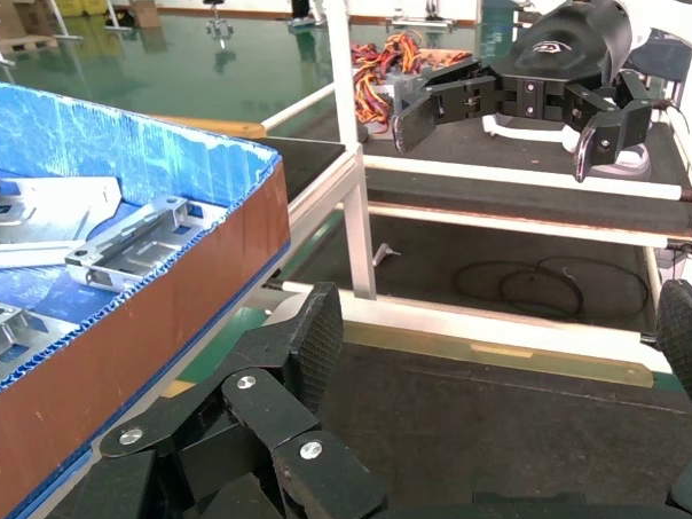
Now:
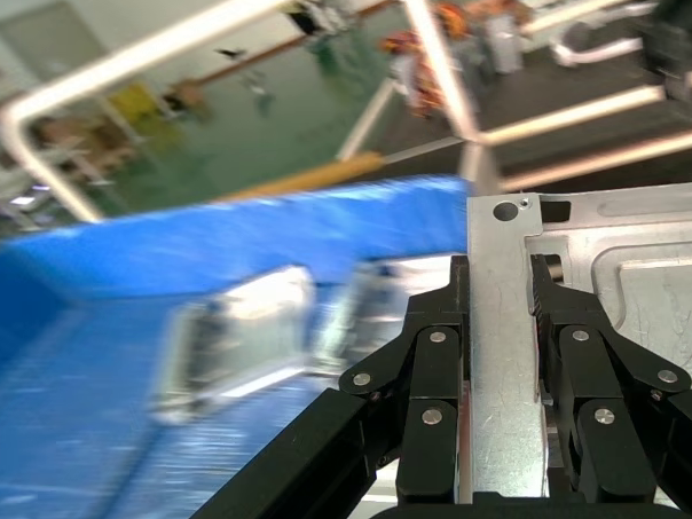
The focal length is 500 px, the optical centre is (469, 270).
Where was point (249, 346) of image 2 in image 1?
[23, 229]
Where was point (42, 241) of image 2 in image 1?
out of view
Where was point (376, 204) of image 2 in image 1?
[200, 147]
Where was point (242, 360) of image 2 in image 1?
[9, 237]
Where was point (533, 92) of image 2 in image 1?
[445, 140]
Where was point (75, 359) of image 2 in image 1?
out of view
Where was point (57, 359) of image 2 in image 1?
out of view
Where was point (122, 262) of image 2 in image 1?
out of view
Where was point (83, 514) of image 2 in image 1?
out of view
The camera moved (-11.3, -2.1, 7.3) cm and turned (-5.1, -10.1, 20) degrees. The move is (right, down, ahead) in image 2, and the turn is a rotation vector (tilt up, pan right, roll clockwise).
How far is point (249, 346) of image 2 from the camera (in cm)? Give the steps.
Match in image 1: (23, 229)
Lens distortion: small
With the camera's turn undone = (23, 229) rotated by (5.1, 10.1, -20) degrees = (164, 315)
Disparity in x = 164 - 249 = -85 px
Pixels from centre = 164 - 469 = -305 px
Depth = (focal length × move right - pixels from centre × move ahead) / disparity = (500 × (-11.3) - (-305) × 7.3) / (-85) = (-5650 - (-2226.5)) / (-85) = -3423.5 / (-85) = 40.3 cm
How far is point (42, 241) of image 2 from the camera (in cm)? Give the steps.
Match in image 1: out of view, so can't triangulate
Depth ≈ 46.6 cm
